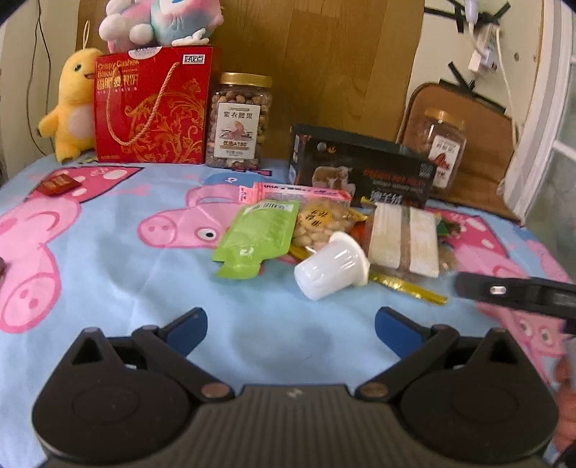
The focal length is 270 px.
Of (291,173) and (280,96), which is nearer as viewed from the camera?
(291,173)

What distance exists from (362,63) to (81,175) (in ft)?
1.782

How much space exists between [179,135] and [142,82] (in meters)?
0.112

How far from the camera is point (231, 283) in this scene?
197 millimetres

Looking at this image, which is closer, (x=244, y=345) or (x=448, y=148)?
(x=244, y=345)

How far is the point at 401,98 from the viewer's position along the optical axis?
1.548 ft

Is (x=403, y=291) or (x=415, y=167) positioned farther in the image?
(x=415, y=167)

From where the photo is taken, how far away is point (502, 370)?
0.052 metres

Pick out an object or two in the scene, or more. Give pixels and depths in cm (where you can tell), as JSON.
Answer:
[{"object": "pink bar pack", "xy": [298, 190], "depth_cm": 30.3}, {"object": "clear cracker pack", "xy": [405, 238]}, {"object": "blue pig-print tablecloth", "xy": [108, 288], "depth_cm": 16.4}, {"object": "green pouch", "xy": [258, 235], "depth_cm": 22.5}, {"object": "clear peanut pack", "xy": [322, 221]}, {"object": "white jelly cup", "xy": [332, 265], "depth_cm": 18.9}]

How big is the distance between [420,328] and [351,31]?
535mm

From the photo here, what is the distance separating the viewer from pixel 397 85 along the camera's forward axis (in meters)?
0.455

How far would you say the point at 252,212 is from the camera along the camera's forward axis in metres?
0.269

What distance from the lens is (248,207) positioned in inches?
11.34

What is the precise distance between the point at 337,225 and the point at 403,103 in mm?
412

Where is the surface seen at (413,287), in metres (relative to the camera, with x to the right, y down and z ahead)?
(0.102, 0.034, 0.212)

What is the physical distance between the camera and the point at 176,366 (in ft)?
0.221

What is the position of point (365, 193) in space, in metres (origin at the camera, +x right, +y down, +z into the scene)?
(0.092, -0.070, 0.335)

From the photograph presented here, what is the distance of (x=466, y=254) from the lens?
0.295 m
